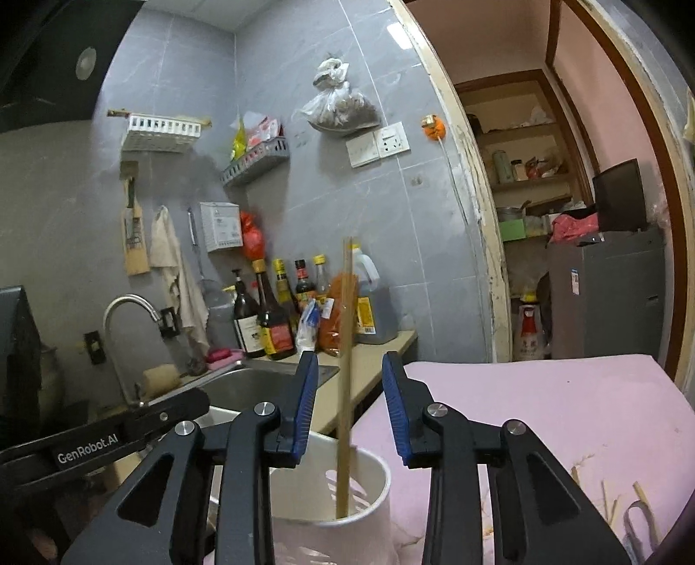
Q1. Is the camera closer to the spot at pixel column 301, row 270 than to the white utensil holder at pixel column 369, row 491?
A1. Nope

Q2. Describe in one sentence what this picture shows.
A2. A two-fingered gripper is in a grey-tiled kitchen, facing a white container with a long thin stick in it, with a sink, a counter of bottles and a pink-covered surface nearby.

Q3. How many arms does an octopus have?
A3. Eight arms

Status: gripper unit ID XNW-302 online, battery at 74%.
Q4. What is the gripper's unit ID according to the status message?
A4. XNW-302

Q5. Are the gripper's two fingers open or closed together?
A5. The gripper's fingers are open.

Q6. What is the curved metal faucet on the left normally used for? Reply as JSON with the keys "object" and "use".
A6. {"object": "faucet", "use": "supplying water for washing"}

